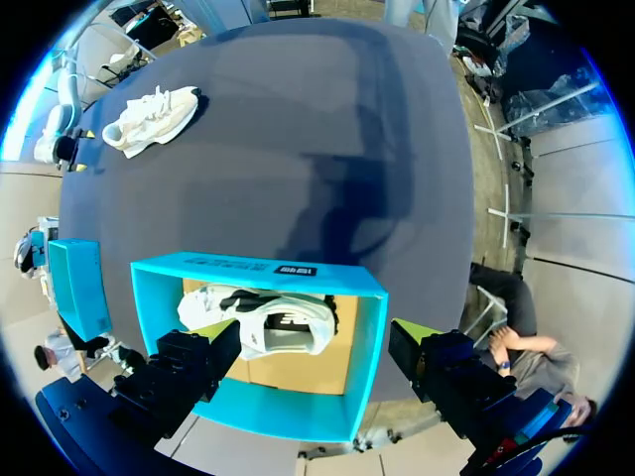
Would point (220, 128) be more than 20 cm from the camera in this shot? Answer yes or no. Answer: yes
Based on this photo, what's the distance between point (332, 196) and point (310, 169)? Answer: 6.3 cm
Distance of point (271, 358) from the lens? Answer: 37.3 cm
Tell me how far into the scene point (443, 228) sits, measured from the camera. Answer: 34.4 cm
